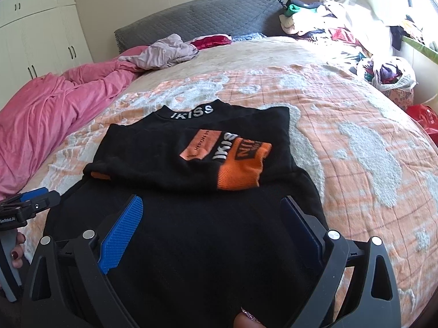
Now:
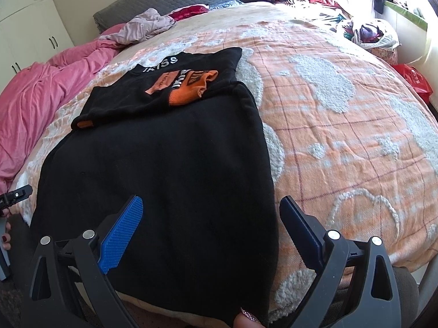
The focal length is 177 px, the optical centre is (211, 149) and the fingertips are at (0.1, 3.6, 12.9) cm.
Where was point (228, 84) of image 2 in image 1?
[289, 171]
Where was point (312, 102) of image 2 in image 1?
[370, 198]
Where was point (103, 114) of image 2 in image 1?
[126, 177]
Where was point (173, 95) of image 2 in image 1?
[222, 176]
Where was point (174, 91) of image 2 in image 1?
[222, 168]
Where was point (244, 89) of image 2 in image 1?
[310, 184]
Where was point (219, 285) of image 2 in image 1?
out of view
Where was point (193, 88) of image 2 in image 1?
[247, 170]
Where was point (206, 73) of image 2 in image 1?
[260, 148]
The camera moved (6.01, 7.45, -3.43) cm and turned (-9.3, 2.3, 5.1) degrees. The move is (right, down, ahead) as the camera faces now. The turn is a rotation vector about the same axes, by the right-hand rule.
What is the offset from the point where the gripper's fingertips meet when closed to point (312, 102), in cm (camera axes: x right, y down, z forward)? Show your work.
In image 1: (370, 198)
Lens distortion: too large to triangulate
Depth by eye ≈ 18.5 cm
Right of the camera ≈ 12.3 cm
Down from the camera ≈ -5.7 cm
From the fingertips = (right, down, depth) - fingertips = (12.3, -5.7, 18.5) - (0.1, 3.6, 12.9) = (12.2, -9.3, 5.6) cm
Would the fingertips close on that exact spot? no
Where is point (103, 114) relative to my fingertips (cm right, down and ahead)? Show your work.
In image 1: (126, 177)
Lens distortion: too large to triangulate
Depth by eye ≈ 26.6 cm
Right of the camera ≈ -18.9 cm
Down from the camera ≈ -6.1 cm
From the fingertips = (right, down, depth) - fingertips = (-18.9, -6.1, 26.6) - (0.1, 3.6, 12.9) = (-19.0, -9.7, 13.7) cm
Would the fingertips close on that exact spot? no
